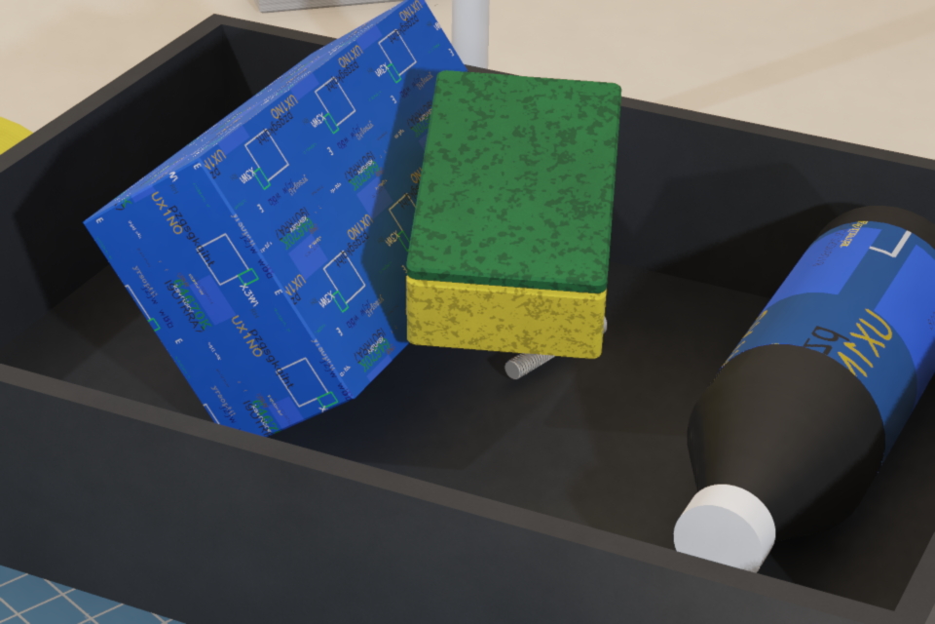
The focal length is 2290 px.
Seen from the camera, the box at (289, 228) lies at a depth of 805 mm.
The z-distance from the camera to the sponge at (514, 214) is 809 mm.
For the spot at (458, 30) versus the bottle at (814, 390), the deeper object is the spot at (458, 30).
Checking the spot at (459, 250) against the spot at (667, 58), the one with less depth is the spot at (459, 250).
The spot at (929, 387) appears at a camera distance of 883 mm.
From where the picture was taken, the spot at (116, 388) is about 872 mm away.
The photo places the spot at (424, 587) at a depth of 699 mm.
